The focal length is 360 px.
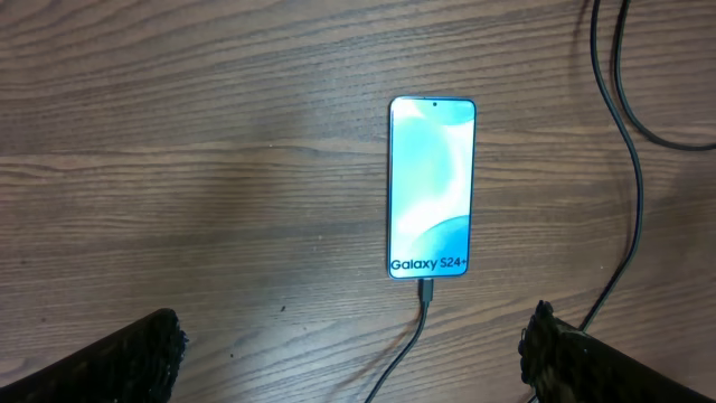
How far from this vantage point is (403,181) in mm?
314

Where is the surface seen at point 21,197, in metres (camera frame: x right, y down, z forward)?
(-0.258, -0.004, 0.276)

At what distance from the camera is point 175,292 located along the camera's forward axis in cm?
30.6

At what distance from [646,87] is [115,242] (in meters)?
0.49

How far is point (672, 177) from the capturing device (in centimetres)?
36.5

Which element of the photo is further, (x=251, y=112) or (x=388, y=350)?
(x=388, y=350)

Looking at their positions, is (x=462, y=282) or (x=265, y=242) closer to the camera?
(x=265, y=242)

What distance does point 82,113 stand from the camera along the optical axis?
0.27 m

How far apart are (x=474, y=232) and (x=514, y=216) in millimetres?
41

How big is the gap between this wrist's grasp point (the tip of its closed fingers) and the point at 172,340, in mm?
47

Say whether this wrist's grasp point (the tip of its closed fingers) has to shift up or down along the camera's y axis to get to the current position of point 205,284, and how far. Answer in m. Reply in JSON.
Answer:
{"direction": "down", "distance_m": 0.037}

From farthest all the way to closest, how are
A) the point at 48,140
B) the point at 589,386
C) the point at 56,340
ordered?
the point at 56,340 > the point at 48,140 > the point at 589,386

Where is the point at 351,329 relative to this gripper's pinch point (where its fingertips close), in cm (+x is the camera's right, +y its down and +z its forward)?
(-0.6, 8.4, 24.1)

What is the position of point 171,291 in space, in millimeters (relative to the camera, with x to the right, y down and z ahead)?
(-158, 75, 305)

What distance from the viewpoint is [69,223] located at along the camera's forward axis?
0.28 meters

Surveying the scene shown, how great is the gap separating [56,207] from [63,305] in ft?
0.27

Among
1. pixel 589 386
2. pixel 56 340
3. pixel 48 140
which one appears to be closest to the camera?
pixel 589 386

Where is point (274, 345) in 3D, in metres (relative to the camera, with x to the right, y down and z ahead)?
(-0.076, 0.129, 0.327)

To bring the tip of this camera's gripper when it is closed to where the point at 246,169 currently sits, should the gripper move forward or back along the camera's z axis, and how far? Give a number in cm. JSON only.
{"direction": "forward", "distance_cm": 20.3}

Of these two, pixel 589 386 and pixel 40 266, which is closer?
pixel 589 386

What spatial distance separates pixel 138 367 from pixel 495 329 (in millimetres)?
348

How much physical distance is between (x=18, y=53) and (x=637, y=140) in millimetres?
528

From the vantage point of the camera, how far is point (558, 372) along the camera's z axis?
0.08 meters

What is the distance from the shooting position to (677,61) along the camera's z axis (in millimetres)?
345

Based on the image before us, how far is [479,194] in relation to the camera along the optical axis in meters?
0.33

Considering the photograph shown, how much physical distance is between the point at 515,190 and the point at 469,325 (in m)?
0.14

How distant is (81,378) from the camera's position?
64 millimetres
